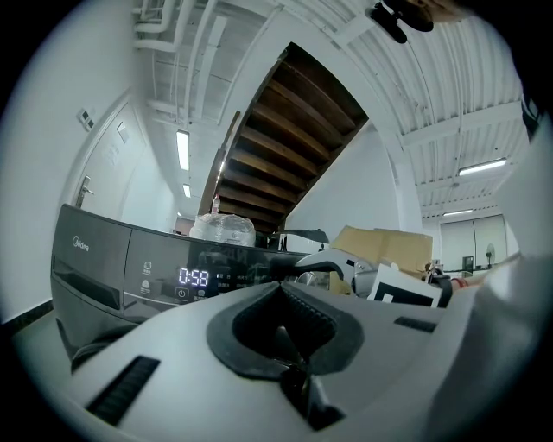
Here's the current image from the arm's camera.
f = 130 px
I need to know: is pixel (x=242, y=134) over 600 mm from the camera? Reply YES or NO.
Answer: YES
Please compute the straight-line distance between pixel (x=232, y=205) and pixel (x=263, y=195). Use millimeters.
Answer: Roughly 495 mm.
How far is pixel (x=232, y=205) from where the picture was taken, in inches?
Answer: About 76.6 in from the camera.
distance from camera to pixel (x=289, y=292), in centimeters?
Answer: Around 9.4 cm.
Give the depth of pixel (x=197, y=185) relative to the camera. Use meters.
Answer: Somewhere near 3.560 m.
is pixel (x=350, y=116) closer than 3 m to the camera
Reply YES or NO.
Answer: YES
